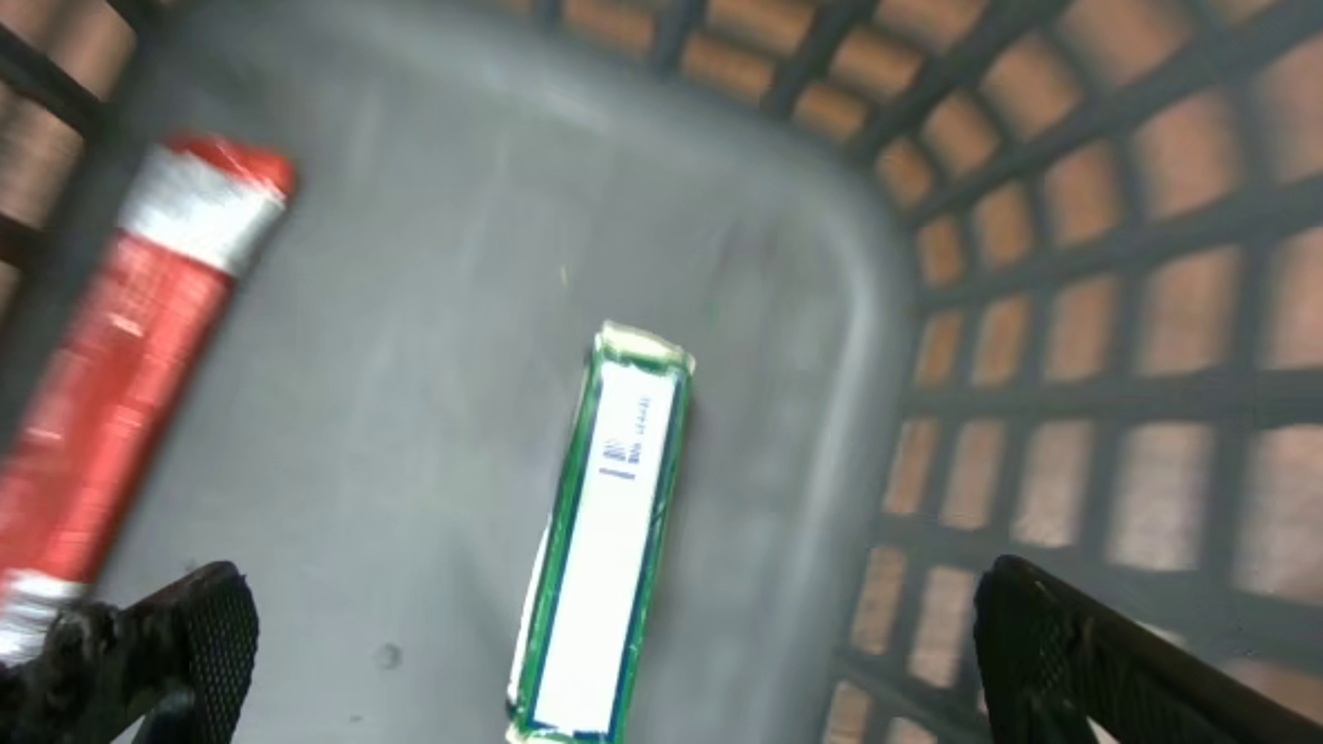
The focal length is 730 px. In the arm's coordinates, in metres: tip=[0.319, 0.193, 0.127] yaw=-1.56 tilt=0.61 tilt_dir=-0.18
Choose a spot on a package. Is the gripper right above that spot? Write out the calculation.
Package: at (600, 551)
Where the gripper would land: (564, 524)
Offset right in the image ≈ 0.010 m
Offset up in the image ≈ -0.007 m
Image right, in the arm's axes = (cos(yaw), sin(yaw)) = (cos(-1.56), sin(-1.56)) = (0.011, -1.000)
Image up, in the arm's axes = (-sin(yaw), cos(yaw)) = (1.000, 0.011)
Move = offset right * image right + offset up * image up = 0.010 * (0.011, -1.000) + (-0.007) * (1.000, 0.011) = (-0.007, -0.010) m
New position = tip + move = (0.319, 0.193) + (-0.007, -0.010) = (0.312, 0.183) m
Distance to move = sqrt((-0.007)^2 + (-0.010)^2) = 0.012 m
Lined up (within 0.02 m)? 0.012 < 0.02, so yes
